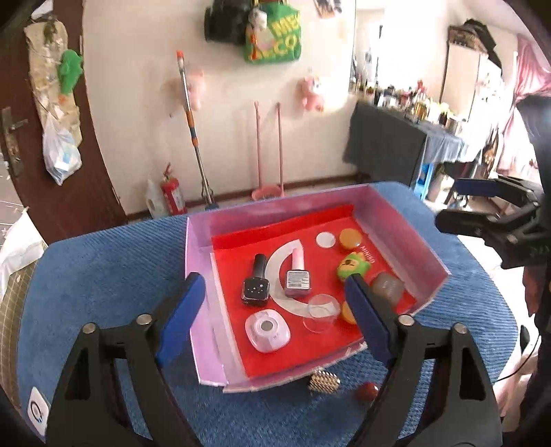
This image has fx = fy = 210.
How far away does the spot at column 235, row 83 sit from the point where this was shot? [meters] 1.033 meters
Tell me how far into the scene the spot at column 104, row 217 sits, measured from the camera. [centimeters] 101.1 centimeters
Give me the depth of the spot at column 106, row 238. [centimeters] 32.9 centimeters
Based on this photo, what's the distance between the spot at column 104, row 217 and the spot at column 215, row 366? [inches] 51.2 inches
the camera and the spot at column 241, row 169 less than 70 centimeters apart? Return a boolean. False
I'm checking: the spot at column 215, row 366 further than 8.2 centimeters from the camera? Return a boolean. True
